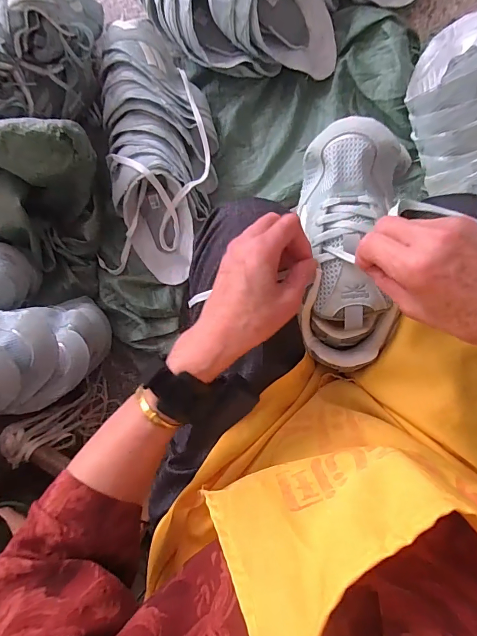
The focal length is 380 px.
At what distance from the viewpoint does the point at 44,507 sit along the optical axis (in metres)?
0.273

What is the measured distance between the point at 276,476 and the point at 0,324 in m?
0.508

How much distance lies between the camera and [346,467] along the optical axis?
27.4 centimetres

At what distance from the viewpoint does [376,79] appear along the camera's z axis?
730 mm

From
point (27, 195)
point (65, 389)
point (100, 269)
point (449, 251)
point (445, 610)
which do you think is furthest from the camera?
point (100, 269)

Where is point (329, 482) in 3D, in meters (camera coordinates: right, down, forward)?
(0.064, 0.116, 0.269)

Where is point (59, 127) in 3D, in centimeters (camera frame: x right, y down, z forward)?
(-28.6, -30.4, 60.8)

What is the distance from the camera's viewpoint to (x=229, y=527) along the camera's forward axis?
248 mm

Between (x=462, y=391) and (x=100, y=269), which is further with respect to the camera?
(x=100, y=269)

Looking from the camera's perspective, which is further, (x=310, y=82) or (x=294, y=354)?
(x=310, y=82)

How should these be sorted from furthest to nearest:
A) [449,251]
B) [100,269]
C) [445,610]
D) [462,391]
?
[100,269]
[462,391]
[449,251]
[445,610]

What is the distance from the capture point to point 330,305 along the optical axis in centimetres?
35.6

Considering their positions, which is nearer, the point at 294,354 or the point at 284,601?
the point at 284,601

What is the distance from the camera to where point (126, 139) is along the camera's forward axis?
28.68 inches

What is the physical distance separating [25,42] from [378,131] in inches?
24.62

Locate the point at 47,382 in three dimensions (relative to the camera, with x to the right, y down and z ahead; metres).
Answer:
(-0.304, 0.104, 0.607)

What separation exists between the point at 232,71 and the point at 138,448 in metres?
0.780

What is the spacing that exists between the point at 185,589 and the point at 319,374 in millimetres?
242

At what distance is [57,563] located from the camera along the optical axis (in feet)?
0.837

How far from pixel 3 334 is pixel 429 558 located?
57.2 cm

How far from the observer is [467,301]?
9.98 inches

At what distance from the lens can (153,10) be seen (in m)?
0.743

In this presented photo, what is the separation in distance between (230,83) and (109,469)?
0.814 metres
